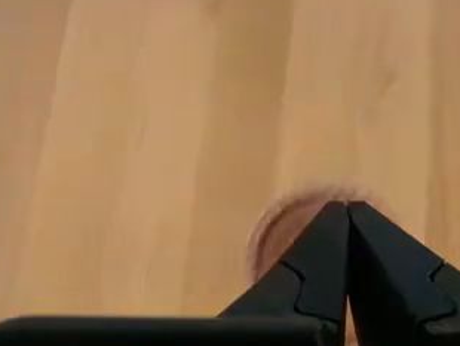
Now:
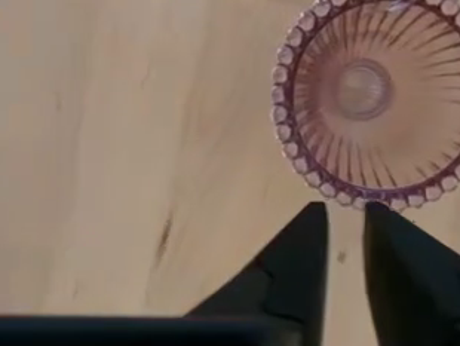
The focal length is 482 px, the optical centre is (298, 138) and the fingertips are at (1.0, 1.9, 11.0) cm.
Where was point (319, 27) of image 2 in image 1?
[276, 222]
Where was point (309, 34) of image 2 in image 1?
[270, 226]
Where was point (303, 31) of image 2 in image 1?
[266, 223]
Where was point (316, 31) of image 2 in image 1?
[274, 225]
